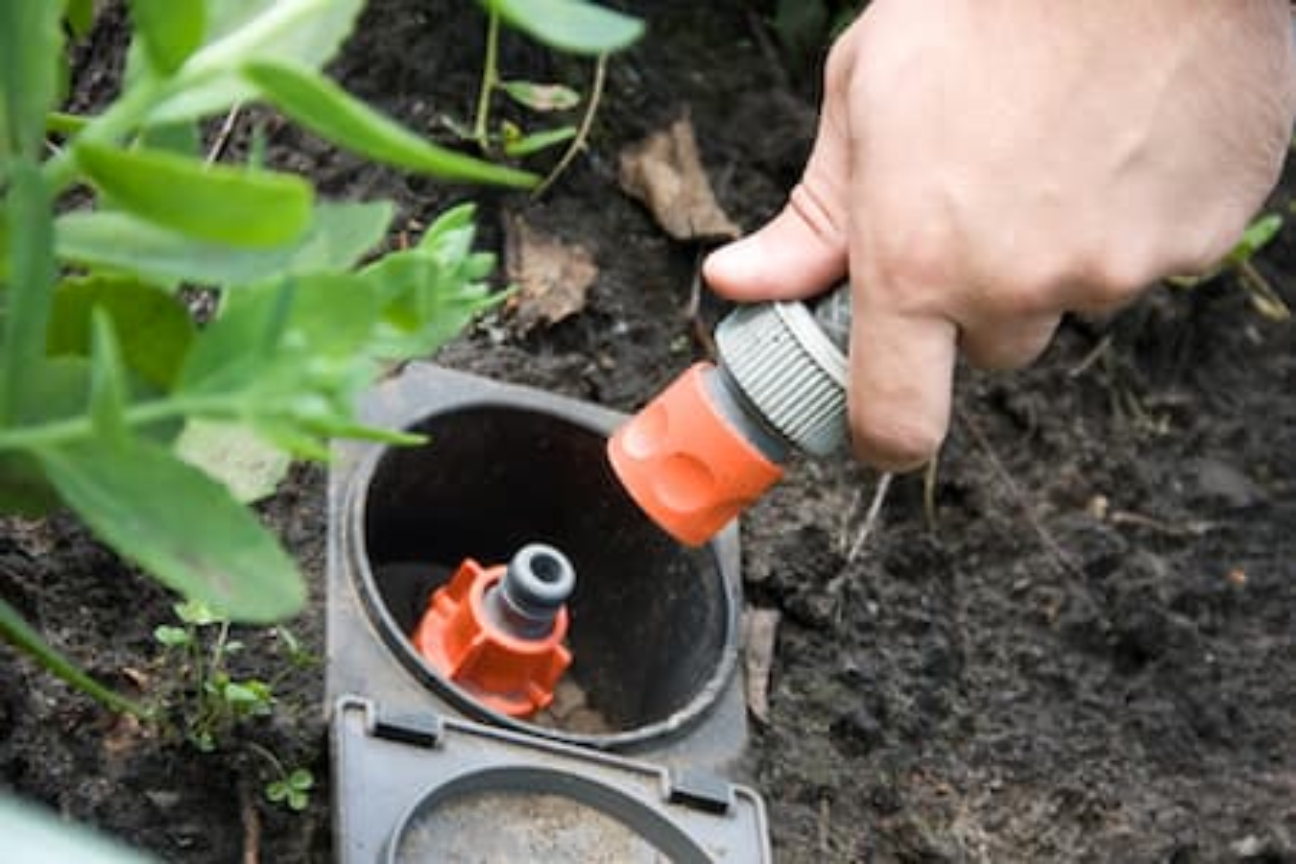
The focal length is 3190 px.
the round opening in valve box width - 11 cm
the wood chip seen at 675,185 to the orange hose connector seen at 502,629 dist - 13 cm
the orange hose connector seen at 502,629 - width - 4 cm
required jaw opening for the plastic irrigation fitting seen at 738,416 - 3 cm
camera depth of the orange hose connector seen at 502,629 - 77 cm
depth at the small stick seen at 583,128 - 82 cm
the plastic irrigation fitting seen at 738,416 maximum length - 6 cm
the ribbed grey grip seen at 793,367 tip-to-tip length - 4 cm
